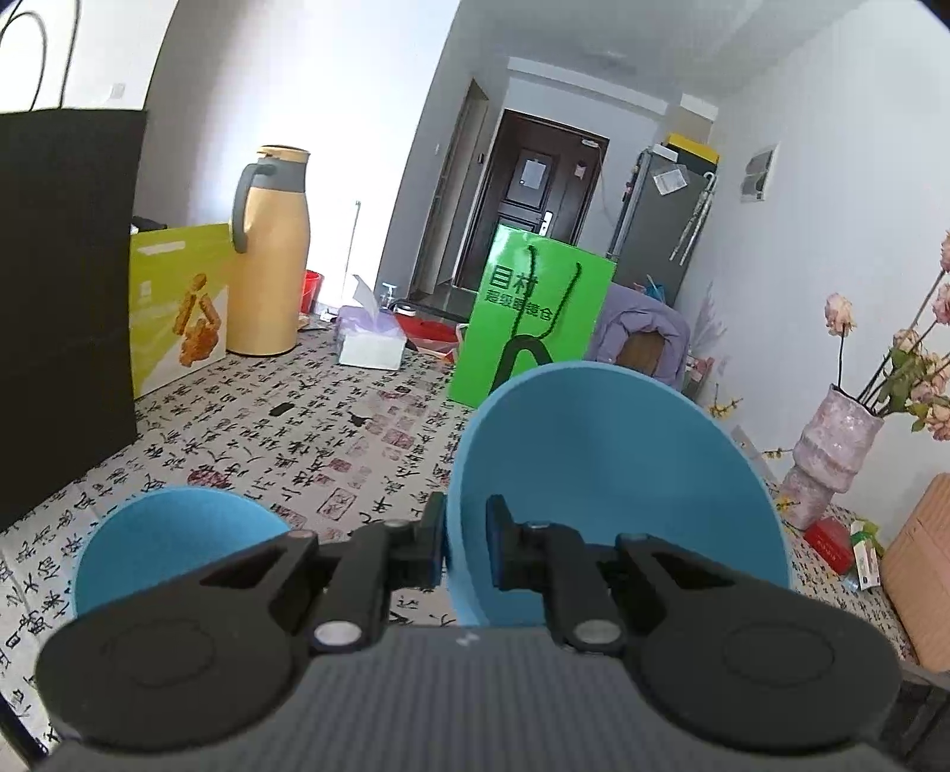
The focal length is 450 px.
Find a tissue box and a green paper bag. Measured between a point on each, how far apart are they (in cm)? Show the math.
Tissue box: pixel (367, 341), depth ≈ 69.1 cm
Green paper bag: pixel (542, 290), depth ≈ 61.4 cm
Difference in the image plane ≈ 27.2 cm
Depth difference = 69.1 − 61.4 = 7.7 cm
Total distance = √(difference in the image plane² + depth difference²) = √(27.2² + 7.7²) = 28.3 cm
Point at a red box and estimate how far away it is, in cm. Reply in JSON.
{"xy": [829, 537], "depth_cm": 53.9}
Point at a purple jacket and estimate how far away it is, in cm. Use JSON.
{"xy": [628, 312], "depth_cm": 127.3}
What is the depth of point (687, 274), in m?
2.885
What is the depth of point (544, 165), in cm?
450.2
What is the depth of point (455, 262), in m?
4.874
